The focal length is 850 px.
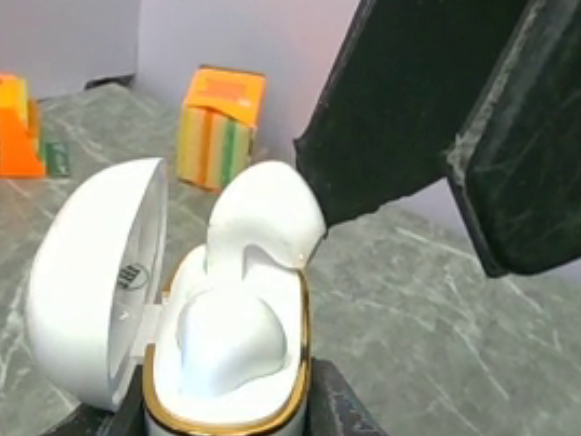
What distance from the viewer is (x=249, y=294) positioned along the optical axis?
0.120 meters

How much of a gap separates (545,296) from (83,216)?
63.6 centimetres

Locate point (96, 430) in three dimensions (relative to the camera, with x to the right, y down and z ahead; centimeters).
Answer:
(-2.4, 2.6, 10.3)

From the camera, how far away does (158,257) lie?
135mm

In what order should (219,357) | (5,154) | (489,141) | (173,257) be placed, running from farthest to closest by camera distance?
(5,154)
(173,257)
(219,357)
(489,141)

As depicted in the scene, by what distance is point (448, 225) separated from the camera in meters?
0.823

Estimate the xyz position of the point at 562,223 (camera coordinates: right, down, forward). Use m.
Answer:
(0.026, 0.001, 0.083)

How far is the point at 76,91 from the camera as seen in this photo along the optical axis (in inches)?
37.75

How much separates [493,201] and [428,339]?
0.557m

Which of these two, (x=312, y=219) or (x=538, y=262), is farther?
(x=312, y=219)

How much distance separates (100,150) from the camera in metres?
0.814

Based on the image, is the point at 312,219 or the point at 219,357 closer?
the point at 219,357

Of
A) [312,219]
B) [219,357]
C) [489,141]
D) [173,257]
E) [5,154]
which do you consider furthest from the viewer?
[5,154]

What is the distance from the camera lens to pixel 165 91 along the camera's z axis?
0.994 metres

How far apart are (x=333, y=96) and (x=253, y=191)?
21 millimetres

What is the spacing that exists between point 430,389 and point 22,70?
560 mm

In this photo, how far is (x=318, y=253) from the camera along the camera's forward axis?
70.8 centimetres

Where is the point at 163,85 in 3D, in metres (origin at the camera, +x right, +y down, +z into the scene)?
(-0.149, -0.153, 0.993)

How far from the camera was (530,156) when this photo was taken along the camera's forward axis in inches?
3.21

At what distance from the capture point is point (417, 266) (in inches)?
28.15

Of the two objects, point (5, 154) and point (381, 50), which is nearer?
point (381, 50)

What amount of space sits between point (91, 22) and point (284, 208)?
2.790ft

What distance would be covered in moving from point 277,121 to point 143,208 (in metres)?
0.790
